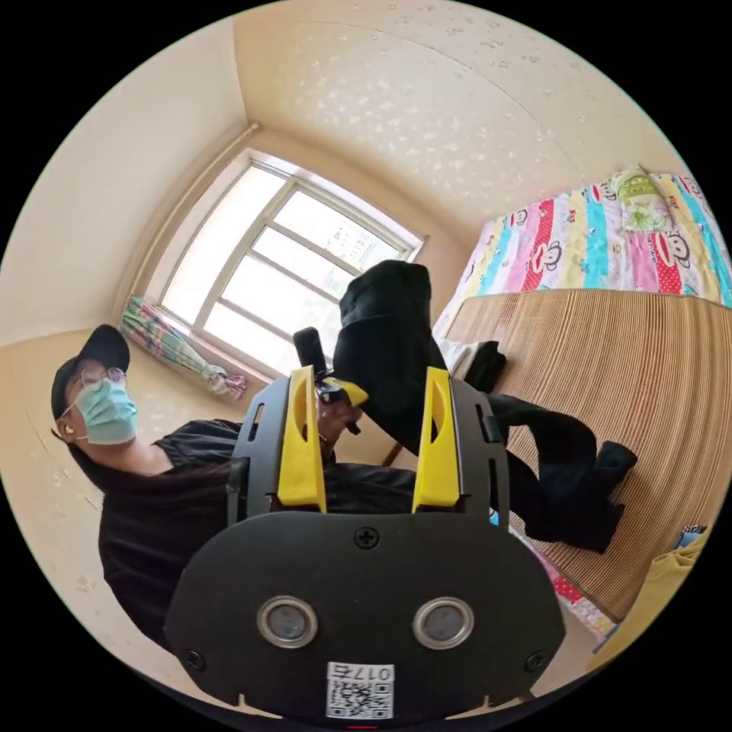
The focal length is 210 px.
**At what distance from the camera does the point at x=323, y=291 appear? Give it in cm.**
179 centimetres

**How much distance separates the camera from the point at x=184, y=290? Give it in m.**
1.50 metres

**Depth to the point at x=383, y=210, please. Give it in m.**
1.53 metres

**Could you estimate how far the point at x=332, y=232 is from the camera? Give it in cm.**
170 centimetres

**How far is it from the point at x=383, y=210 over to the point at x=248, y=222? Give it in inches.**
49 inches

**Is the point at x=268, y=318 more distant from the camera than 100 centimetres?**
yes

